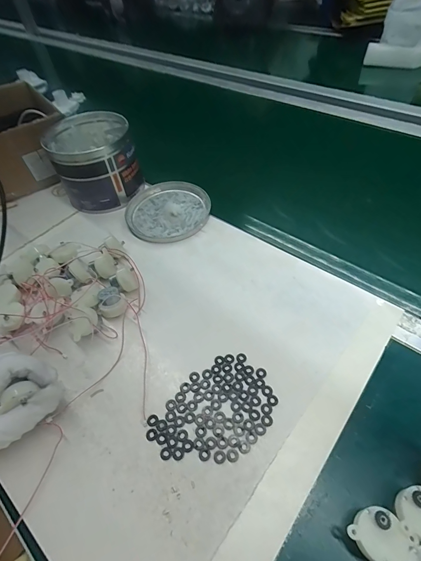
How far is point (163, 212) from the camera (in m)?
0.476
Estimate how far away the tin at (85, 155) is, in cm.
50.5
